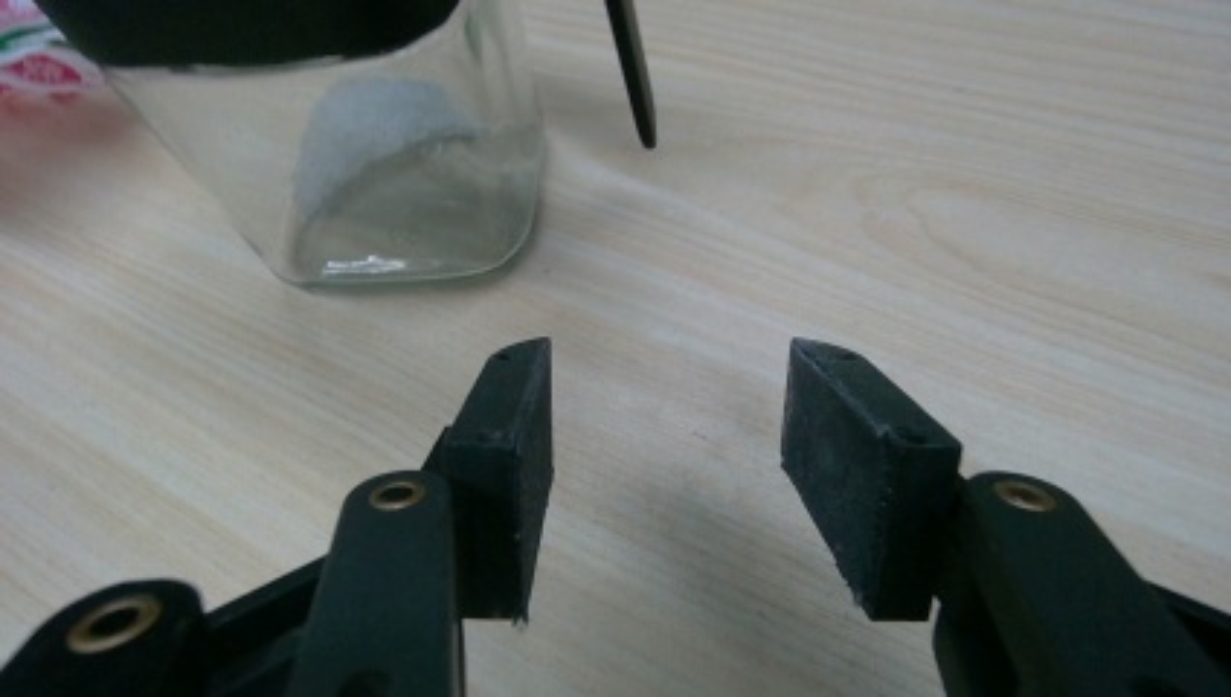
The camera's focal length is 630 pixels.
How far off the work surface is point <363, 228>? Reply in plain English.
Its height is 0.0 cm.
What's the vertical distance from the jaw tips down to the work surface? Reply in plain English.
The tips are 2.6 cm up.
